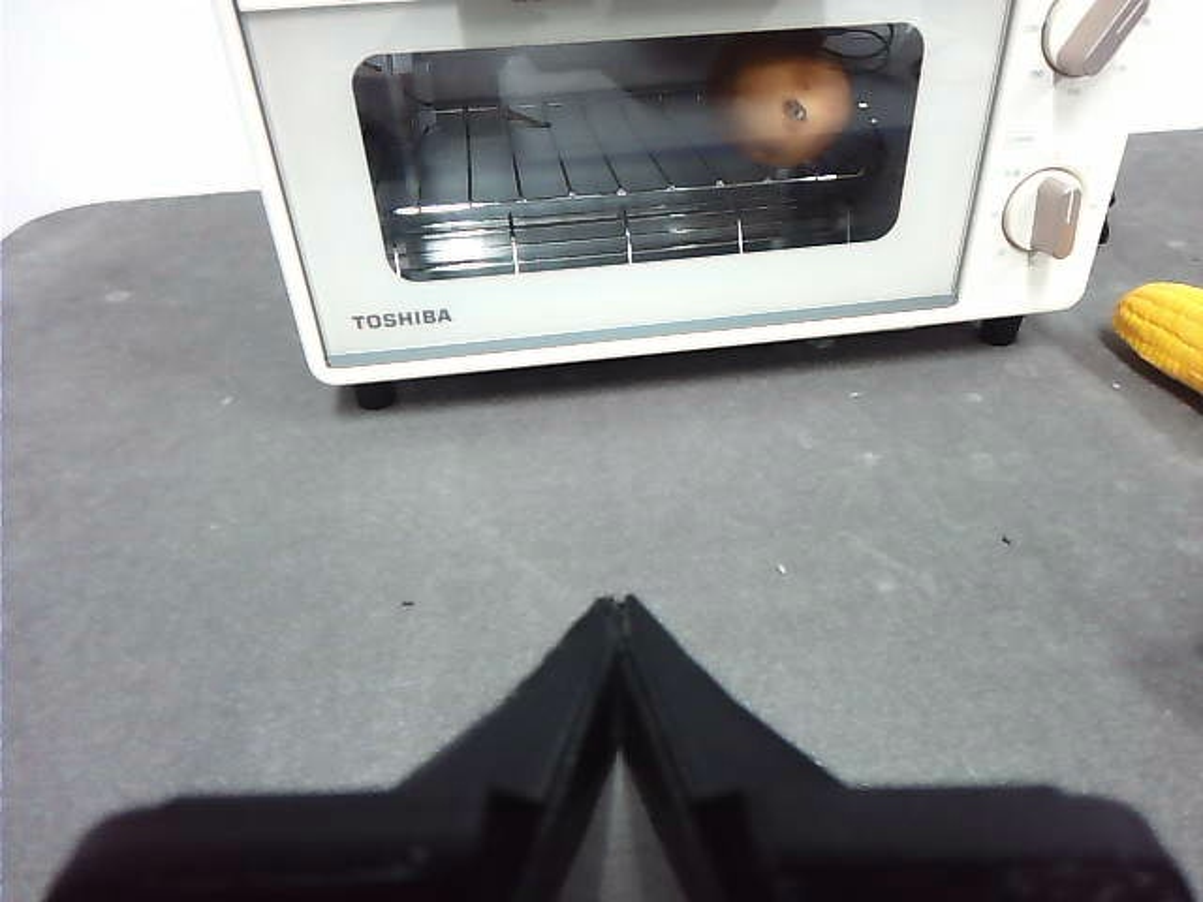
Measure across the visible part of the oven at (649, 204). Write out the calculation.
Actual span ≈ 35.7 cm
Edges: (265, 204), (1109, 204)
Span in the image = 1109 - 265 = 844 px
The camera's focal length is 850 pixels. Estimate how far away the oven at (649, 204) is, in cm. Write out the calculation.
Distance = focal length * actual span / span in the image = 850 * 35.7 / 844 = 36.0 cm
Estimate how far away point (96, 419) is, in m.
0.404
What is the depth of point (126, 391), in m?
0.427
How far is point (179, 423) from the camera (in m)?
0.401
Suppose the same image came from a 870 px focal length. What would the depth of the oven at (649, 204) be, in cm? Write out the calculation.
Distance = focal length * actual span / span in the image = 870 * 35.7 / 844 = 36.8 cm
